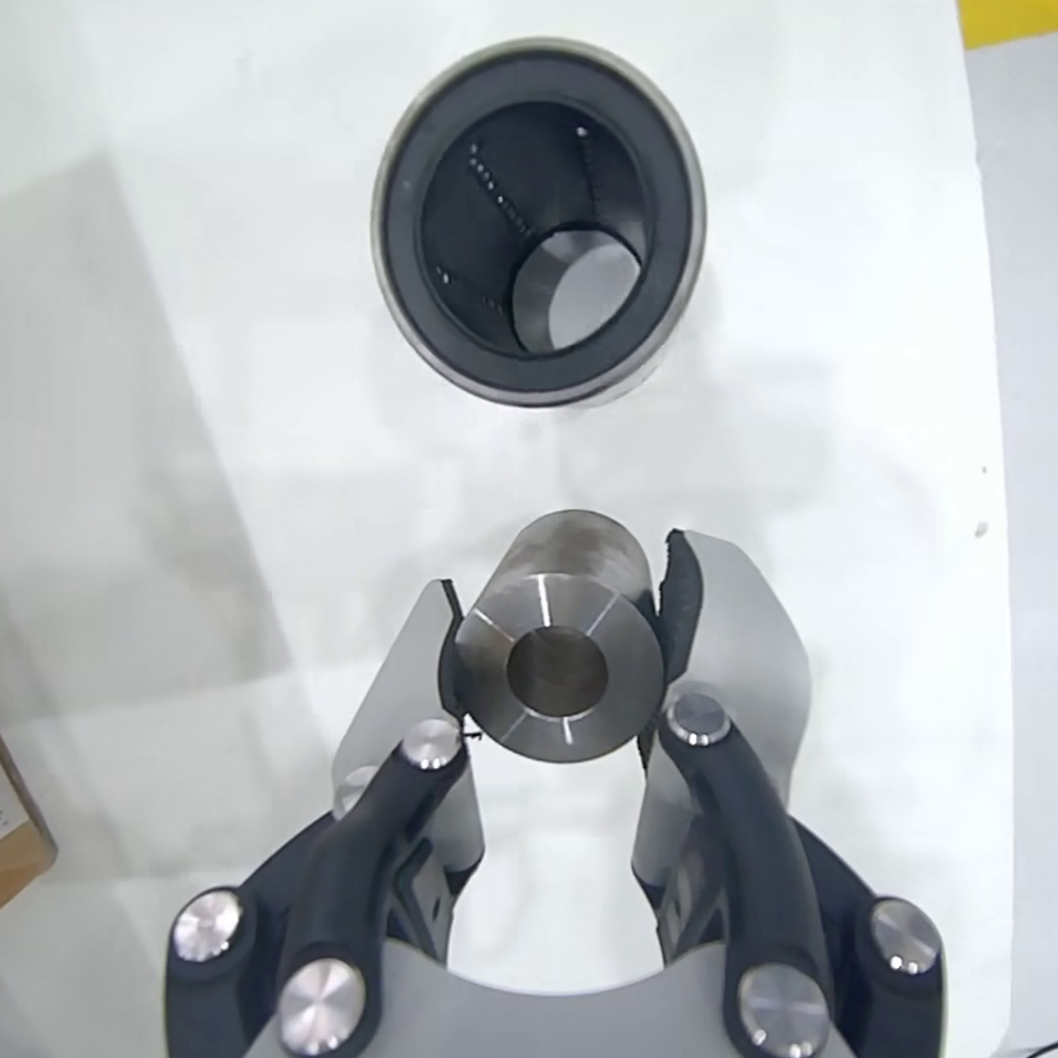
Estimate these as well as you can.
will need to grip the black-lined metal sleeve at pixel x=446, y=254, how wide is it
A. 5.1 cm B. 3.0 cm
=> A
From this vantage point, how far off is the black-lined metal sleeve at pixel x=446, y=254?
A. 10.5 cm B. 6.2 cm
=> A
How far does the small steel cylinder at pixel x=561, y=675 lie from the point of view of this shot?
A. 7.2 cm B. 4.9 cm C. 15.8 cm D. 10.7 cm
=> D
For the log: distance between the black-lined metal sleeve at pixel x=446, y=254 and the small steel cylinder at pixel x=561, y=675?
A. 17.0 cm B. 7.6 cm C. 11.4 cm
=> B
